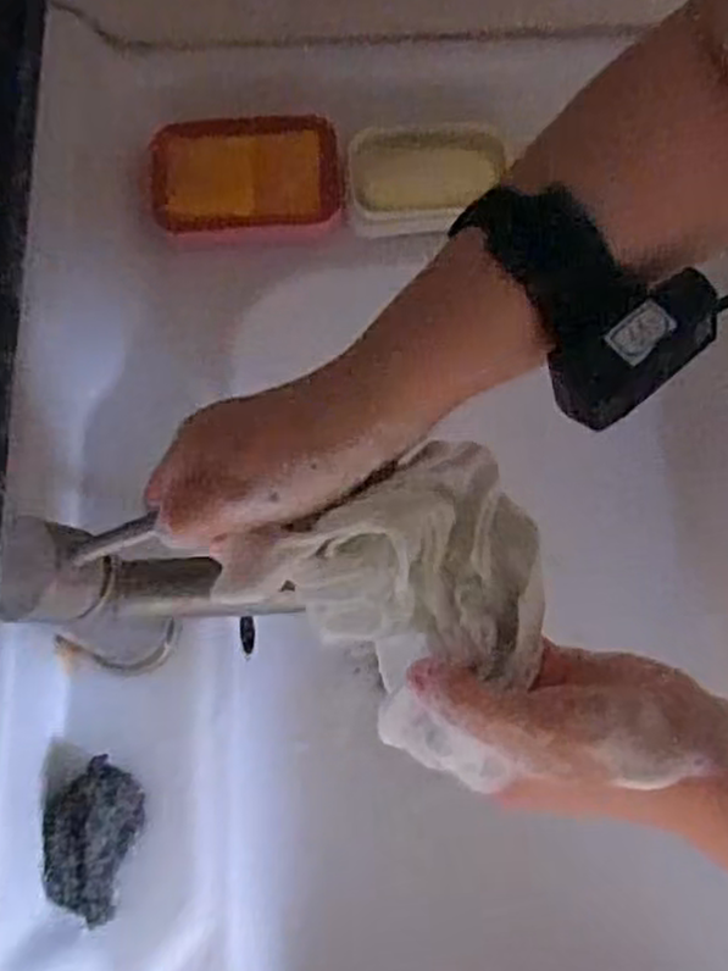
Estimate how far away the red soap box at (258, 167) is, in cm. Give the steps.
Edges: (149, 180), (341, 168)
Actual size ≈ 13.2 cm
Size in the image = sqrt((341 - 149)^2 + (180 - 168)^2) = 192 px
Focal length ≈ 900 px
Depth = focal length * actual size / size in the image = 900 * 13.2 / 192 = 61.9 cm
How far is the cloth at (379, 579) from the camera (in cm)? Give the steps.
Edges: (217, 577), (543, 577)
Actual size ≈ 13.5 cm
Size in the image = 543 - 217 = 326 px
Depth = focal length * actual size / size in the image = 900 * 13.5 / 326 = 37.3 cm
